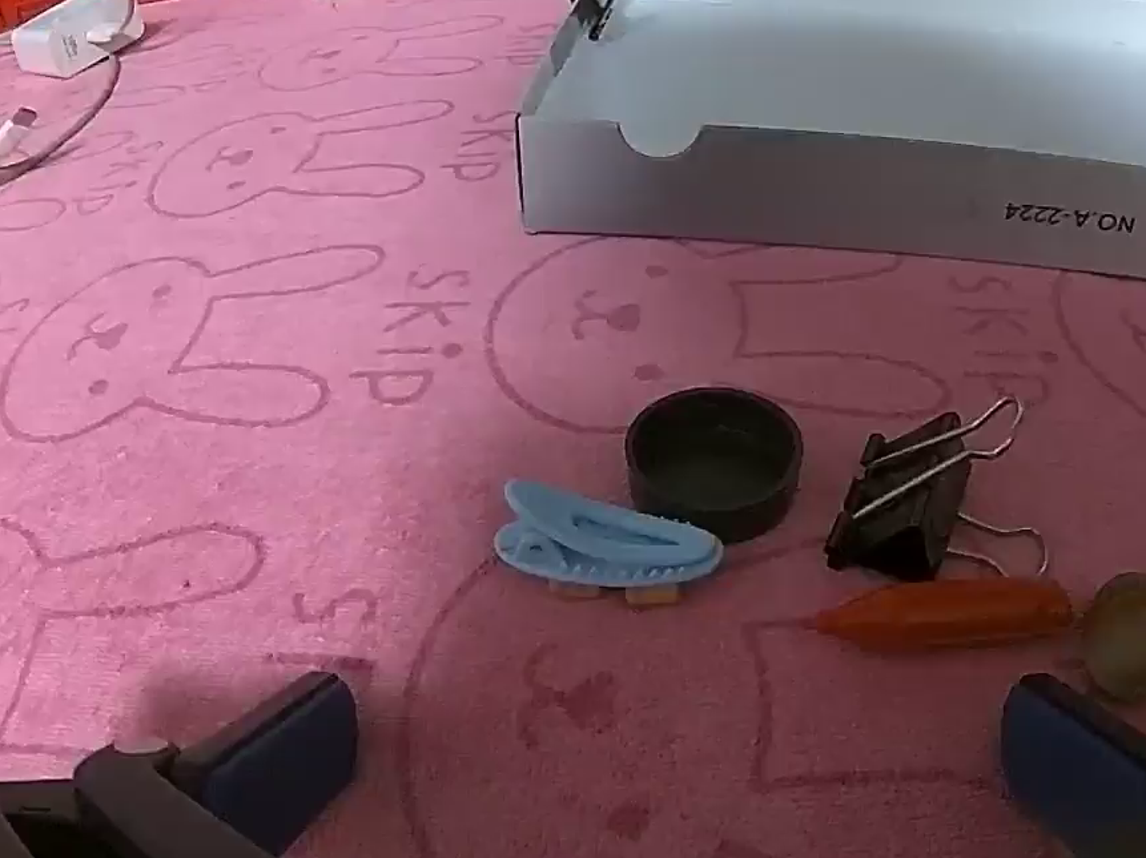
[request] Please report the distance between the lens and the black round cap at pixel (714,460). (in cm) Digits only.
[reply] 19.3
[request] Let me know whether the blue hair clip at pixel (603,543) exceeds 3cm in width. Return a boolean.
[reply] false
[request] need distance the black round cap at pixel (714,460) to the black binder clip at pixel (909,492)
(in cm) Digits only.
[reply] 3.9
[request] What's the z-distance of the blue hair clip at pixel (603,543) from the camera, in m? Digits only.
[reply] 0.172
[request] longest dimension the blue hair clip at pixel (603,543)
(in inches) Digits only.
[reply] 1.4
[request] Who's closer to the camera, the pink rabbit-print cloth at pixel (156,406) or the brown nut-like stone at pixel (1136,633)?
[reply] brown nut-like stone
